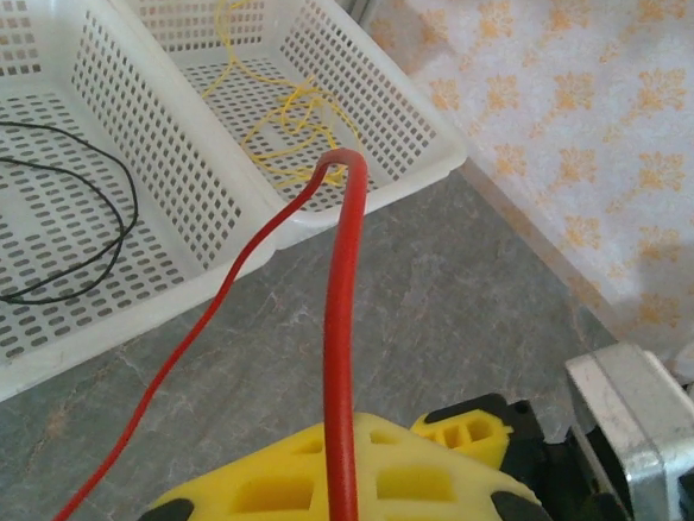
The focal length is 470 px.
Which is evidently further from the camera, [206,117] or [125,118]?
[125,118]

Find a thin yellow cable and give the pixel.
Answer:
(289,129)

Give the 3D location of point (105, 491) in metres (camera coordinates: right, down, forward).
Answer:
(-0.162, 0.155, 0.308)

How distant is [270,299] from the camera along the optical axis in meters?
0.437

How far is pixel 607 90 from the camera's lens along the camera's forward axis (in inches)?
22.00

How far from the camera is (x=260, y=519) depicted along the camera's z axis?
0.192ft

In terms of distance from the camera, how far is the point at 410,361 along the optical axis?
0.462m

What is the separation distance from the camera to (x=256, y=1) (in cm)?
57.9

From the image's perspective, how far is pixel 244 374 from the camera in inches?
15.30

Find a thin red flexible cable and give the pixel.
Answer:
(345,277)

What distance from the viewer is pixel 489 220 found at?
2.085 feet

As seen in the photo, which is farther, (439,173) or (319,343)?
(439,173)

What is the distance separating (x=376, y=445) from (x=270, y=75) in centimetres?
60.3

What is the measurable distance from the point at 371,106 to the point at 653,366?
0.487 m

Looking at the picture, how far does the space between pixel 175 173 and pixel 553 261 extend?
0.541 metres

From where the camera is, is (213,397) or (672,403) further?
(213,397)

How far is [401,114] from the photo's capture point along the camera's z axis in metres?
0.548

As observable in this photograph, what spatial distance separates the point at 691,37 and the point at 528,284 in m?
0.314

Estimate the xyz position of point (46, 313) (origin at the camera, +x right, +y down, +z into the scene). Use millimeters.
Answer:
(-225, 40, 348)
